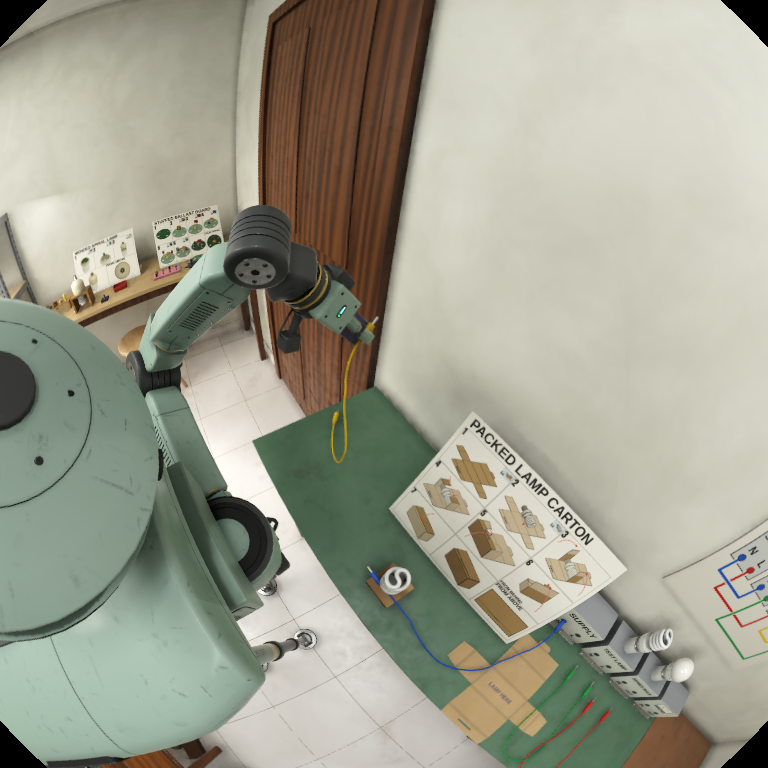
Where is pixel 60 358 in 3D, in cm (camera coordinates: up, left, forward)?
(1.7, 21.6, 12.3)

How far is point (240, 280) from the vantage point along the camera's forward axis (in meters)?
0.278

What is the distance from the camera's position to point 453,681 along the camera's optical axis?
39.4 centimetres

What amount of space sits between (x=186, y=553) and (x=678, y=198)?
0.613 meters

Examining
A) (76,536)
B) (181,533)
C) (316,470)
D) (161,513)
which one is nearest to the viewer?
(76,536)

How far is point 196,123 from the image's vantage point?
109.4cm

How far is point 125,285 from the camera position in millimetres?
1200

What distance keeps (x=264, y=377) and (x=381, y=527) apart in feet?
5.265

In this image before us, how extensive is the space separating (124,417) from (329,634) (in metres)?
1.340

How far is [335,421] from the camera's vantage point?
0.812 m

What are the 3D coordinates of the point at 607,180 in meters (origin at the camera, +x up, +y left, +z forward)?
(0.258, -0.284, 0.256)

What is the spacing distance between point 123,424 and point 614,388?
548 millimetres

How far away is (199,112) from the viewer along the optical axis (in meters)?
1.053

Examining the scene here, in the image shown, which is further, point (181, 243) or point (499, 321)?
point (181, 243)

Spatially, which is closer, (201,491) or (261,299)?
(201,491)

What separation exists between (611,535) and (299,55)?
1509 millimetres

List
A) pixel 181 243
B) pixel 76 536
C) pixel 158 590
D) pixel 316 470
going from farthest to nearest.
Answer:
pixel 181 243 → pixel 316 470 → pixel 158 590 → pixel 76 536

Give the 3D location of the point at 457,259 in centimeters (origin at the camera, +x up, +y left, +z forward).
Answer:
(22.9, -13.5, 52.3)

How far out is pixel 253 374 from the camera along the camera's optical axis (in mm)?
1980

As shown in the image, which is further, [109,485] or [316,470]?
[316,470]

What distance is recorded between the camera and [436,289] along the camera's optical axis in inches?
23.52

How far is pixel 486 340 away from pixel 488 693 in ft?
2.382

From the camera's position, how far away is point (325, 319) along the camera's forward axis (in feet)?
1.183
